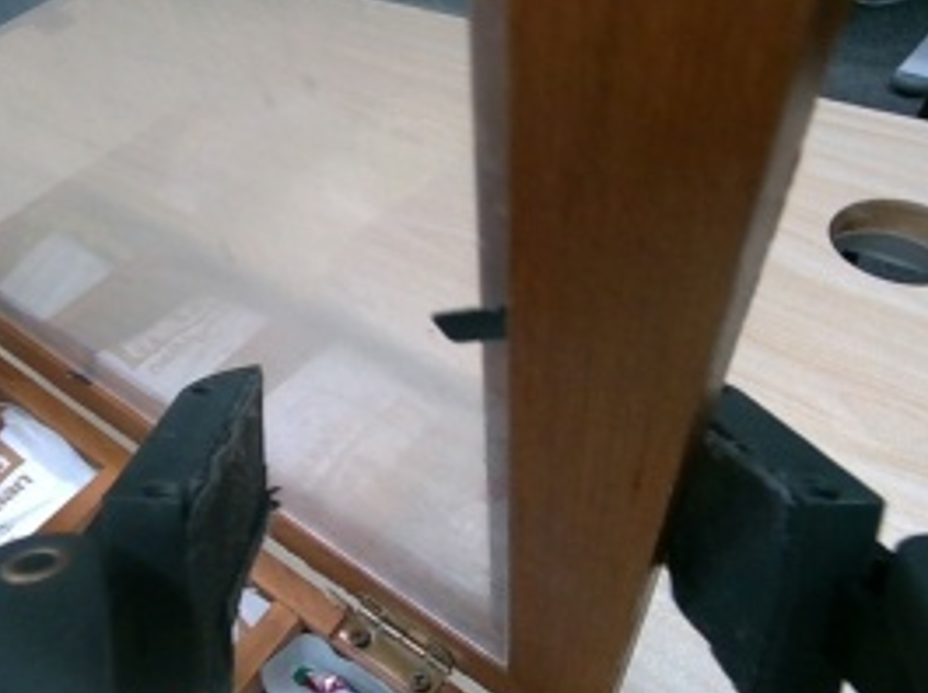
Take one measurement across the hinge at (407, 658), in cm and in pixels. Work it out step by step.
Physical size ~ 2.4 cm
Edge pixels: (344, 619), (442, 680)
Apparent size = sqrt((442 - 344)**2 + (680 - 619)**2) = 115 px
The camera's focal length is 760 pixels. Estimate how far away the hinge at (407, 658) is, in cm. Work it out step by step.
Distance from the camera = focal length * physical size / apparent size = 760 * 2.4 / 115 = 15.9 cm
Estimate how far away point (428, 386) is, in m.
0.080
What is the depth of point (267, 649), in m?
0.159
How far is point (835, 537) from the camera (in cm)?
6.7
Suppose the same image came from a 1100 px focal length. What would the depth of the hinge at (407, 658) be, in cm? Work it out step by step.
Distance from the camera = focal length * physical size / apparent size = 1100 * 2.4 / 115 = 23.0 cm
